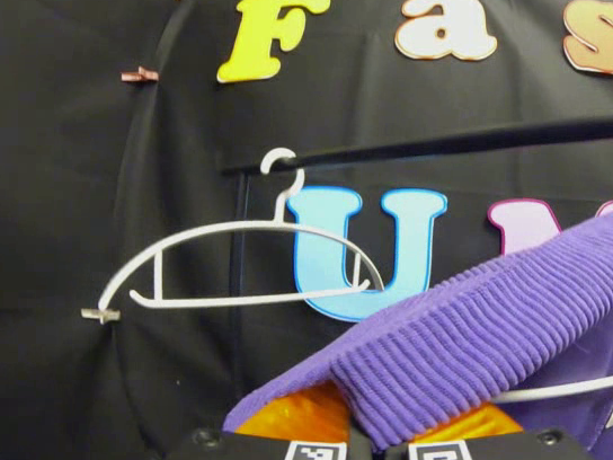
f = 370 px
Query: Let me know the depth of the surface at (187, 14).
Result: 0.953 m, roughly.
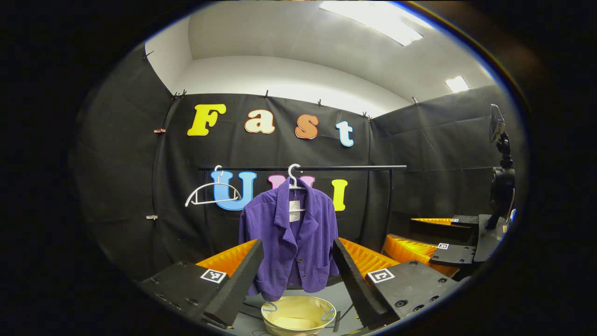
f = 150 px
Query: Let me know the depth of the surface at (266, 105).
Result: 1.124 m, roughly.
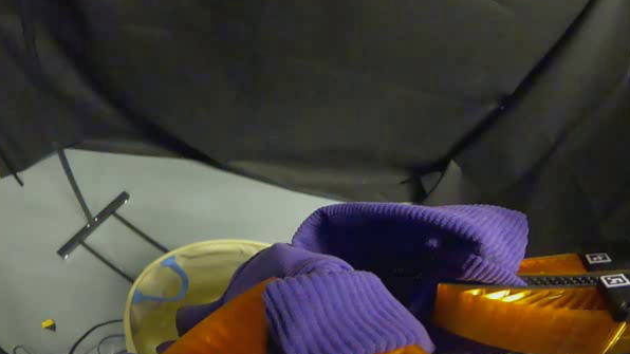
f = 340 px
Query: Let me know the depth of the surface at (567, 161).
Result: 0.633 m, roughly.
